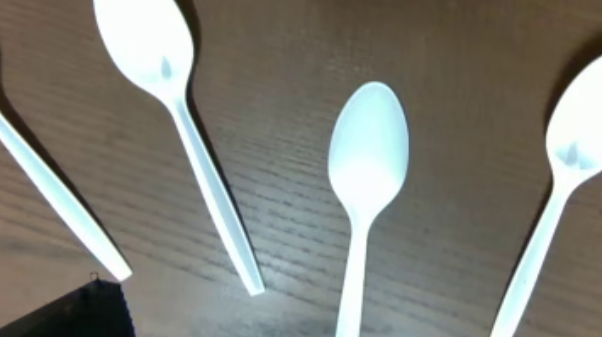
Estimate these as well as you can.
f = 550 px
Estimate how much forward motion is left before the fingertips come level with the white plastic spoon located at (x=139, y=16). Answer in a sentence. The forward offset of the white plastic spoon located at (x=139, y=16) from the gripper's fingertips along the tool axis is 6.5 in.
In the end effector's frame, what is the left/right and up/down move toward the white plastic spoon located at (x=139, y=16)? Answer in a sentence. In the plane normal to the approach direction, the tool must move to align with the white plastic spoon located at (x=139, y=16) by 4.1 in to the left and 0.3 in up.
